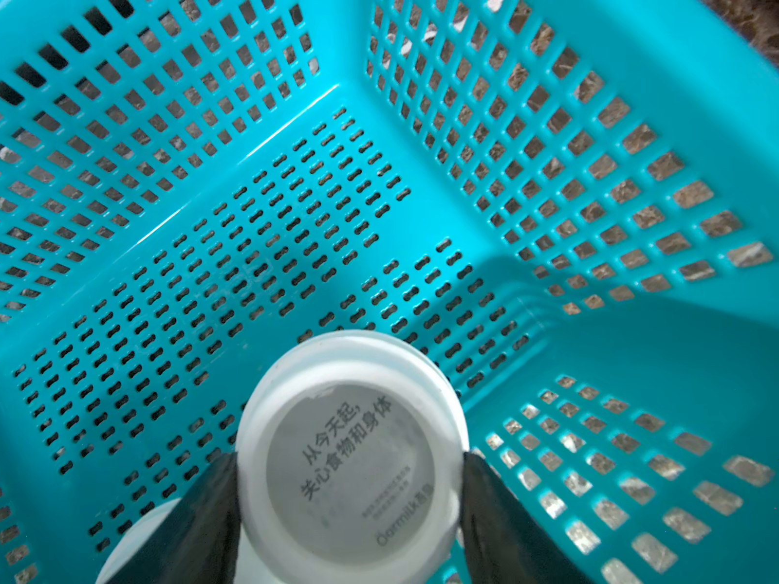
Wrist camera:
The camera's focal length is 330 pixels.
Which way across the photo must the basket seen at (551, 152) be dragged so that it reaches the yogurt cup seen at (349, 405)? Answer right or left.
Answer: left
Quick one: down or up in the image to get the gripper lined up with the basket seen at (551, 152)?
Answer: up
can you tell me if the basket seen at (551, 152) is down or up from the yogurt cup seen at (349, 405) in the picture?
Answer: up
